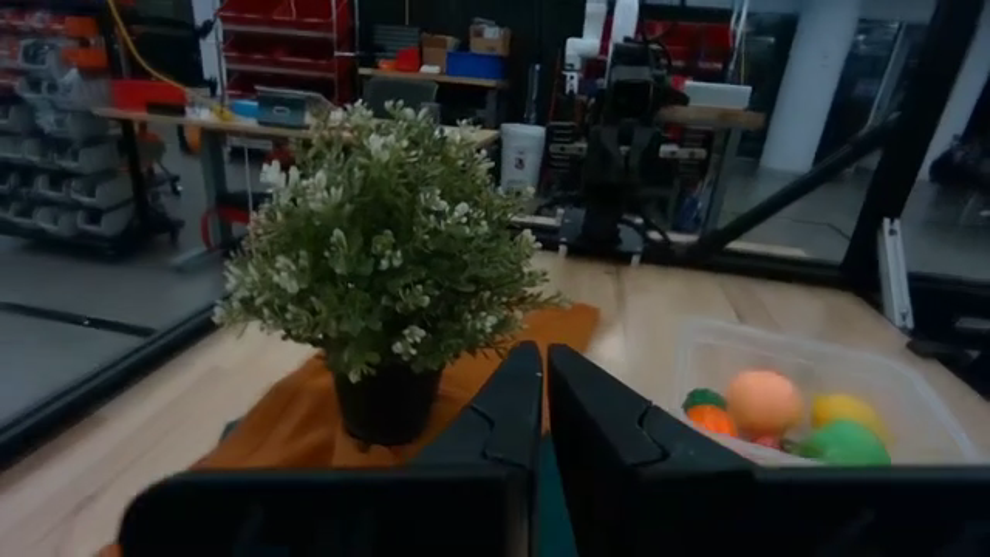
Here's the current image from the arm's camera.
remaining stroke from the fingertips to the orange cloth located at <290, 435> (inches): 7.6
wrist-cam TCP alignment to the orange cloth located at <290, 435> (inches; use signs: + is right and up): -6.1, -6.4
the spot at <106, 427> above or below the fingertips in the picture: below
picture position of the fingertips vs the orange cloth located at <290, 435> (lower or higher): higher
